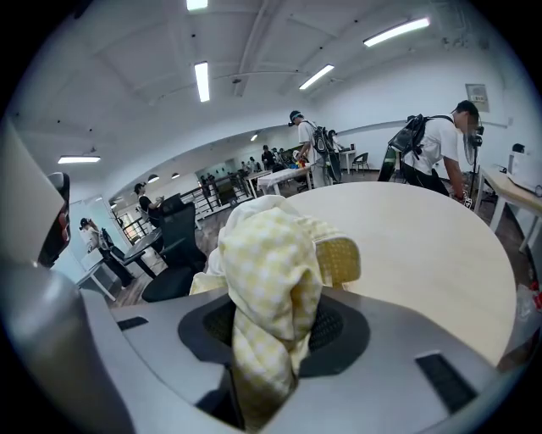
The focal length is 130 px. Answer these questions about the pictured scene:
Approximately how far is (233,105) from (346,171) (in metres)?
5.32

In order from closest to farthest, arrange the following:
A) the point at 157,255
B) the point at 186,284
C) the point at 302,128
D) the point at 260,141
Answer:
the point at 186,284 < the point at 302,128 < the point at 157,255 < the point at 260,141

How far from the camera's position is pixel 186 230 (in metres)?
1.24

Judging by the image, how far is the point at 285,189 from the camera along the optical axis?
491.2 centimetres

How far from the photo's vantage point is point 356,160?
4.03m

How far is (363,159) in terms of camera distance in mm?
3816

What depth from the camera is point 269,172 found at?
4.42m

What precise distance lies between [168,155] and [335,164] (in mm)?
5087

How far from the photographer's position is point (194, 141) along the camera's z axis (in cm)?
368.5

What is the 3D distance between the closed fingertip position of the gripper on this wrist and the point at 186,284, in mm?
1273

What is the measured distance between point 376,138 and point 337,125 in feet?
5.94

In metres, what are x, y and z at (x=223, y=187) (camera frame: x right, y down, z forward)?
(-2.019, -1.384, 5.229)

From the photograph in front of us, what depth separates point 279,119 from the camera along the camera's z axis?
450.0 cm

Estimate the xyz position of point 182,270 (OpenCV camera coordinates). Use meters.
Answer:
(-0.898, 0.518, 1.097)

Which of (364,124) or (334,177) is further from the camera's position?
(364,124)

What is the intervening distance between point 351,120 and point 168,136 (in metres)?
6.75

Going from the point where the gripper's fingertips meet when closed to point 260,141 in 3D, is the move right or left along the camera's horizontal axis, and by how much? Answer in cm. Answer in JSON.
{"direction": "left", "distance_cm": 51.1}

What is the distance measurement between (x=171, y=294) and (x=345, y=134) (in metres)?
6.78

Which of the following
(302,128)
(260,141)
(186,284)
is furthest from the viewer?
(260,141)

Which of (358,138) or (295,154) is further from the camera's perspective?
(358,138)

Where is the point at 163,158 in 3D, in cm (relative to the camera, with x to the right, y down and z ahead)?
(-377.6, -213.6, 343.5)

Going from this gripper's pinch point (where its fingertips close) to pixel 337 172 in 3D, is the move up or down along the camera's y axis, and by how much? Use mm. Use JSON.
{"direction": "up", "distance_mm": 833}

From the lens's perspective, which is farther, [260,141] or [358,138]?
[260,141]

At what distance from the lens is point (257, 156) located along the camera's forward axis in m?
5.94

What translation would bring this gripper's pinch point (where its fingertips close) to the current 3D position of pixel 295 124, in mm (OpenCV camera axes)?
(407, -1630, 1693)

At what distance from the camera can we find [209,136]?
12.605 ft

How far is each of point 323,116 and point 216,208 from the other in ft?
20.73
